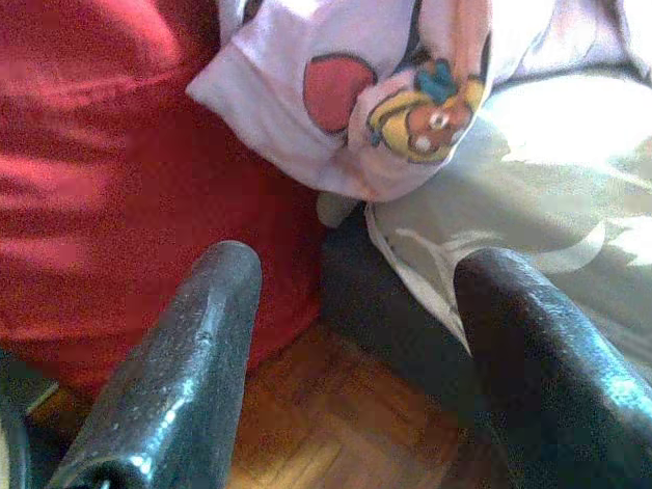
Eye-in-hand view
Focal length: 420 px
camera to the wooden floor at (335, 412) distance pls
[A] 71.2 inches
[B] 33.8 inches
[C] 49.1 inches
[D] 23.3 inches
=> D
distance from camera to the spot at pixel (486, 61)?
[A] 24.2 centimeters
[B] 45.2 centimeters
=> A
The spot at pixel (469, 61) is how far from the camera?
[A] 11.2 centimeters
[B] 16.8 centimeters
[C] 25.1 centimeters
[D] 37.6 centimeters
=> C
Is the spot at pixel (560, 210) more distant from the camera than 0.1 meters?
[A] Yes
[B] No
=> A
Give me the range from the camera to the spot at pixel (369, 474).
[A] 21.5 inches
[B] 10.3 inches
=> A
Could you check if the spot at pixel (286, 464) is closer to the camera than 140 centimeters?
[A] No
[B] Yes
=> B
